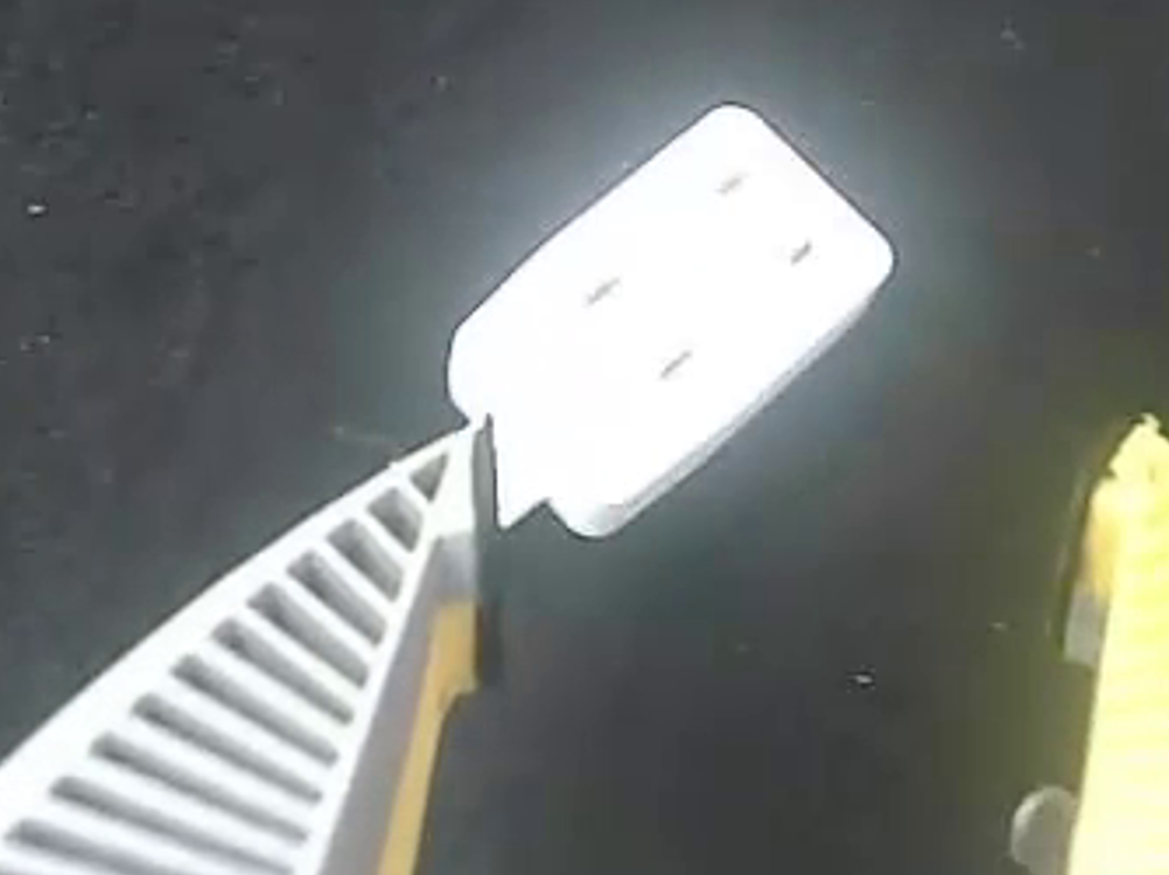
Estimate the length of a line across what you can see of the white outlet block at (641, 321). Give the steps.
True size ≈ 3.1 cm
Edge pixels: (560, 232), (736, 427)
Size in the image = √((736 - 560)² + (427 - 232)²) = 263 px
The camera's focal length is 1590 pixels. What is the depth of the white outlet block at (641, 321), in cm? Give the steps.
Depth = focal length × true size / size in the image = 1590 × 3.1 / 263 = 18.7 cm
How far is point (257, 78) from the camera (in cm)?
21.2
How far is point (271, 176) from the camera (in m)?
0.205
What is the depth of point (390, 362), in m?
0.196
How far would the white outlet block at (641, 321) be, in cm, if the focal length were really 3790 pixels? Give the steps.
Depth = focal length × true size / size in the image = 3790 × 3.1 / 263 = 44.7 cm
